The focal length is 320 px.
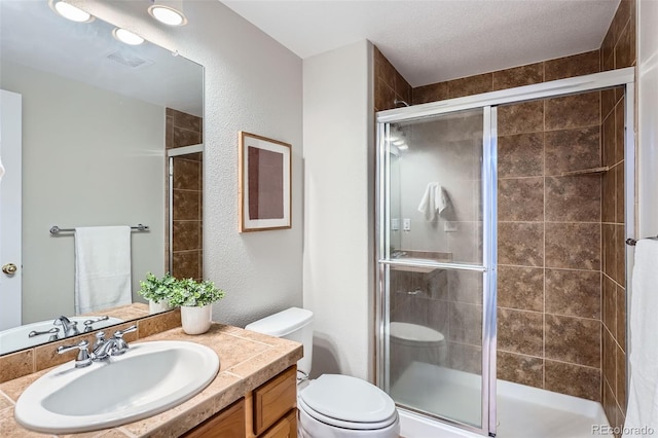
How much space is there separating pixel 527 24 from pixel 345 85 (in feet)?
3.57

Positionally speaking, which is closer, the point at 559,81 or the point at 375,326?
the point at 559,81

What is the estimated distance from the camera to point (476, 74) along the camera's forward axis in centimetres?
252

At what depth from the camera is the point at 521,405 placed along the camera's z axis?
2.34 metres

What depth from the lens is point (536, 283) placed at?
239 cm

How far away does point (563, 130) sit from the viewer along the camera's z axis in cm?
229

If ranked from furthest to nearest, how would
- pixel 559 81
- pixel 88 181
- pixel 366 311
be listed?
pixel 366 311
pixel 559 81
pixel 88 181

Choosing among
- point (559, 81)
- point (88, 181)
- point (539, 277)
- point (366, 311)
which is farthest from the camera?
point (539, 277)

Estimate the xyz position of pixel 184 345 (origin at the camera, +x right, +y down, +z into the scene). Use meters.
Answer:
(-0.55, 0.48, 1.21)

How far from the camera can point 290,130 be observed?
215 cm

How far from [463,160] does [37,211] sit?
6.44 feet

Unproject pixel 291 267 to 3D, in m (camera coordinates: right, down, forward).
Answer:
(-0.25, 0.33, 2.16)

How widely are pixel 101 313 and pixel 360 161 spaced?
1.53 m

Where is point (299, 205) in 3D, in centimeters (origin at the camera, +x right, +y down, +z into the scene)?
(-21, -10, 223)

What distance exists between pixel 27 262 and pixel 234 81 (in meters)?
1.23

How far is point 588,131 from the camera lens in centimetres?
221

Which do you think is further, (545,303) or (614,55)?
(545,303)

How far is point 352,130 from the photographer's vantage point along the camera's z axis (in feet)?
6.74

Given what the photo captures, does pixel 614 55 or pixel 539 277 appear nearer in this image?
pixel 614 55

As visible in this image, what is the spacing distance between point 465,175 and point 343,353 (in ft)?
4.44

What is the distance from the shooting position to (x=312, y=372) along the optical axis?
2213 mm

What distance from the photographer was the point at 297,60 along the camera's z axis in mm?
2215

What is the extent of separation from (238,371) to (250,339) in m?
0.27
